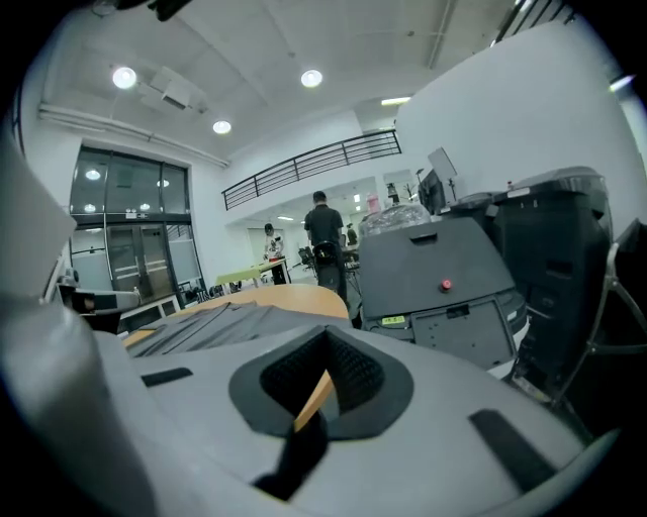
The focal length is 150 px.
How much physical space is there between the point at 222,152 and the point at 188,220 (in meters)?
2.874

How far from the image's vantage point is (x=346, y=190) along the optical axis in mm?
4434

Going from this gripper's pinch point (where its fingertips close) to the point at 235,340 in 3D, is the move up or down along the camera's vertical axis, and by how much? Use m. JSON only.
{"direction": "down", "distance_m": 0.182}

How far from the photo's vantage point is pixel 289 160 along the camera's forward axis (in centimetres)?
418.6

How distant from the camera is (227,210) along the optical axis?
4.927 meters

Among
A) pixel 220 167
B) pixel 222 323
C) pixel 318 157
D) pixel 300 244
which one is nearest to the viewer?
pixel 222 323

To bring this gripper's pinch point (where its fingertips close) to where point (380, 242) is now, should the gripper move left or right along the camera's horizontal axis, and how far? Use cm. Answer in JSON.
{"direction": "right", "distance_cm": 21.7}

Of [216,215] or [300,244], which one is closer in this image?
[216,215]

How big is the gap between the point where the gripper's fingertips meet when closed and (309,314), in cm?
36.0

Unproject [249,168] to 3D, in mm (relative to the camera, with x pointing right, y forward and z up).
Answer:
(-2717, 4667, 2994)

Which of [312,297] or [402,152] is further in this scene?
[402,152]

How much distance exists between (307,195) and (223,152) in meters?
3.954

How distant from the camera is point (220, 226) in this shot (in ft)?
15.688

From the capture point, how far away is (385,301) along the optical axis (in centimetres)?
42.9

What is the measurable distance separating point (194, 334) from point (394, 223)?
1.141 metres

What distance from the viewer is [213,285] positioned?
4.171 meters

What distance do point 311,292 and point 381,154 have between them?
4.467 meters

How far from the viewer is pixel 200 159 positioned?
3.931 metres

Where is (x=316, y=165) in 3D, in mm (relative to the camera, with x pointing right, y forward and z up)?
(-264, 4091, 2555)

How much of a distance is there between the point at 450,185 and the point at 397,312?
203.2 cm

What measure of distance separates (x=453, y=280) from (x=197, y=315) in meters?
1.005

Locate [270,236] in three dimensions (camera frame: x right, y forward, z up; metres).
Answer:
(-1.337, 3.538, 0.380)

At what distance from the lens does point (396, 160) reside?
340.7 cm

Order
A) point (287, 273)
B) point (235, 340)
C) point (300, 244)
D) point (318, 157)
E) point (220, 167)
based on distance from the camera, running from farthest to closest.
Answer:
1. point (300, 244)
2. point (220, 167)
3. point (318, 157)
4. point (287, 273)
5. point (235, 340)

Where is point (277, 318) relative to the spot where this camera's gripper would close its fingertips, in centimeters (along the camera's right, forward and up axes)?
(-14.6, 34.1, -15.6)

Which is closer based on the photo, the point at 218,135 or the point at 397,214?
the point at 397,214

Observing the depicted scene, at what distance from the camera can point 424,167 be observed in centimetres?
254.1
